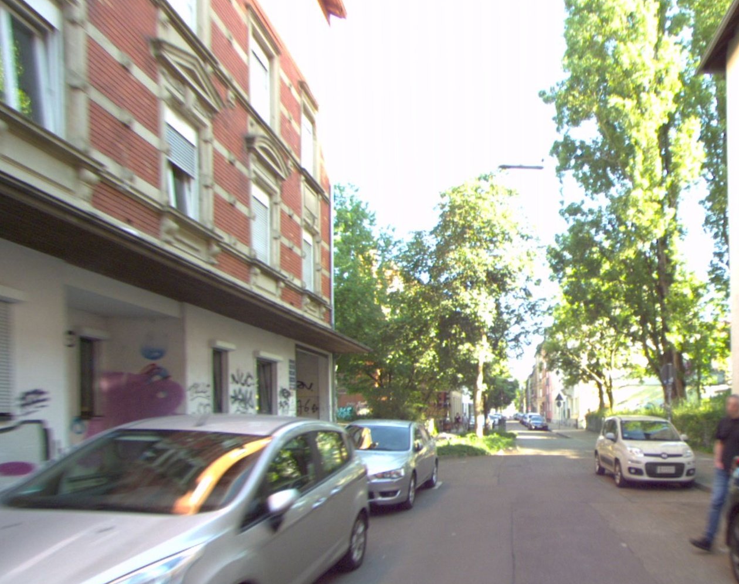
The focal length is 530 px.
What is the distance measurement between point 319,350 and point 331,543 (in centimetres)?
1137

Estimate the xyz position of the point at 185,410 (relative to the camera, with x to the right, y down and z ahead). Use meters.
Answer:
(-2.99, 2.10, 10.20)

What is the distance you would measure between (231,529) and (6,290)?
5149 millimetres

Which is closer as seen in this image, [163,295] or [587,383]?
[163,295]

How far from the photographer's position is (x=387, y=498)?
8069 mm

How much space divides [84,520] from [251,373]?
853 cm

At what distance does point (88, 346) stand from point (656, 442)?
1026 cm

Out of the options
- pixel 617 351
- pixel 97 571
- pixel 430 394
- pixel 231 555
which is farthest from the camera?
pixel 430 394

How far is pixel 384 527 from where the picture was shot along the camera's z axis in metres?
7.96

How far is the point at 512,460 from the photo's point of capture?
17187 mm

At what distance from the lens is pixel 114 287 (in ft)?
29.4

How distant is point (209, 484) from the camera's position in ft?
16.7

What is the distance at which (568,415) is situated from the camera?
54925mm

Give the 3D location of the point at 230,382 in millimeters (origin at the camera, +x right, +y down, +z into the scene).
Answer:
(-2574, 1847, 11682)

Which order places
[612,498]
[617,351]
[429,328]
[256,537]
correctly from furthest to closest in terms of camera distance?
[617,351], [429,328], [612,498], [256,537]

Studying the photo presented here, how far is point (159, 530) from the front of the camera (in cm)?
355

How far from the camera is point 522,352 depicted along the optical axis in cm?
3172

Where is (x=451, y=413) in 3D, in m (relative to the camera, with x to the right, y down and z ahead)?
(7.86, 11.46, 51.05)

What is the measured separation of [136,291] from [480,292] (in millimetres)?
14533

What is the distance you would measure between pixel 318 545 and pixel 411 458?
5.01 meters

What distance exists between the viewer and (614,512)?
742 centimetres

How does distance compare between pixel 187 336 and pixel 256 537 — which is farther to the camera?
pixel 187 336

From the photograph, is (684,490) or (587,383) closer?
(684,490)
